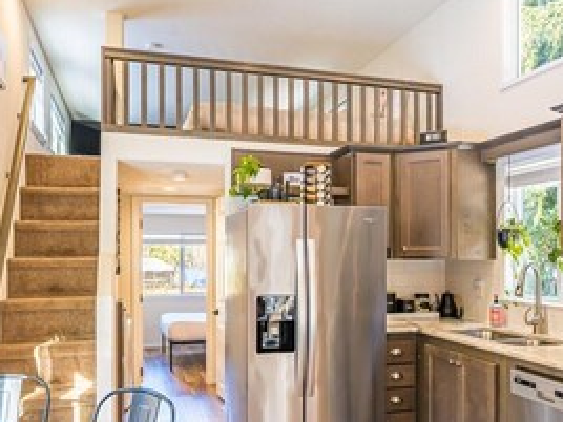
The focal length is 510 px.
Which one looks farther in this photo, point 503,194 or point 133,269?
point 133,269

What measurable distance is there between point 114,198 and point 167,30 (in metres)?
2.36

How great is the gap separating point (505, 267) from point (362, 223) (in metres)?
1.26

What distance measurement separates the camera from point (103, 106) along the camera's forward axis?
431 centimetres

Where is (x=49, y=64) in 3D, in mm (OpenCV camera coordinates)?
(-2946, -1823, 6767)

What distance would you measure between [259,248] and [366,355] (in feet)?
3.34

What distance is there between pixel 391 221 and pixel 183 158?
1789 mm

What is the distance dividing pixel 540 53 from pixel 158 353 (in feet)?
23.7

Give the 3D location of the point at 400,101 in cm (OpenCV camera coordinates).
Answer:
(116, -103, 509)

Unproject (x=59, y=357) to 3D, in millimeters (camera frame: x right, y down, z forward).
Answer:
(-1580, 1068, 3599)

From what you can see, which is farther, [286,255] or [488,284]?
[488,284]

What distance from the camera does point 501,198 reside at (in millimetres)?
3910

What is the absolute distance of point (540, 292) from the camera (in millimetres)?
3349

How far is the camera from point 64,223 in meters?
4.25

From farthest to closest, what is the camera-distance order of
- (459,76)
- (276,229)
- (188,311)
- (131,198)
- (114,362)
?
(188,311) > (131,198) > (459,76) > (114,362) > (276,229)

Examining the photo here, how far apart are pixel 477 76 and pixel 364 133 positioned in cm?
110

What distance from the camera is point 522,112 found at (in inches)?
150

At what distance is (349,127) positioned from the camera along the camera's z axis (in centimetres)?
484

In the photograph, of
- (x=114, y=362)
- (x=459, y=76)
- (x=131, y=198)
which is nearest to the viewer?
(x=114, y=362)

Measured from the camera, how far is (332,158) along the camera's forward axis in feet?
15.0

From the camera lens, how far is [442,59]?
4.88 meters

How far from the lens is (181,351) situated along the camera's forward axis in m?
8.29

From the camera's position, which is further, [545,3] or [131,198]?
[131,198]
